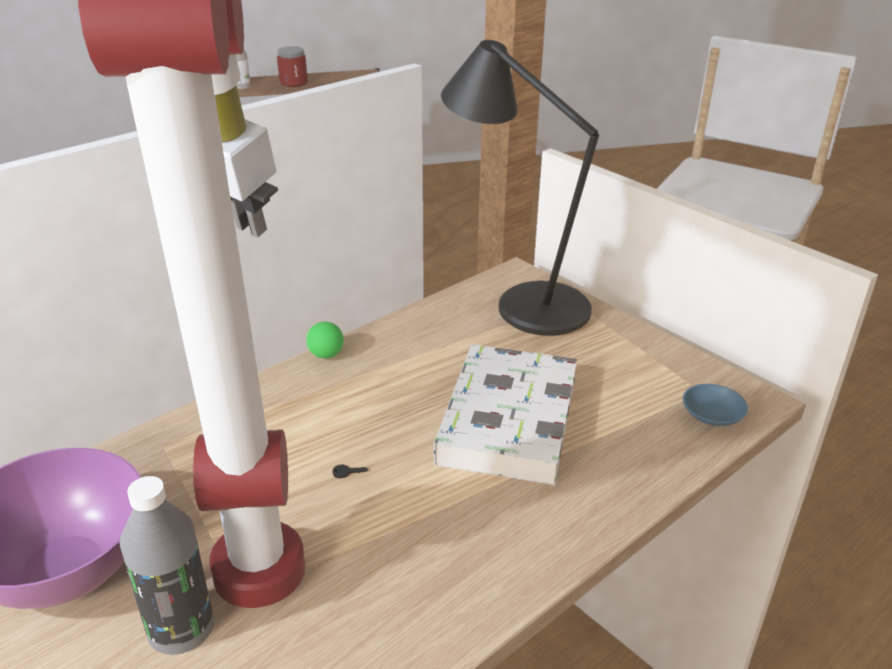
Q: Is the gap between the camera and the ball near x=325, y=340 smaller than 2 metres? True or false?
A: True.
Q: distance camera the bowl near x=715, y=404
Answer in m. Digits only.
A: 1.161
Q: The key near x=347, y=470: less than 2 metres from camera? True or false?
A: True.
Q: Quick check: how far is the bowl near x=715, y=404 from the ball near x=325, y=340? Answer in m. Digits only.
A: 0.547
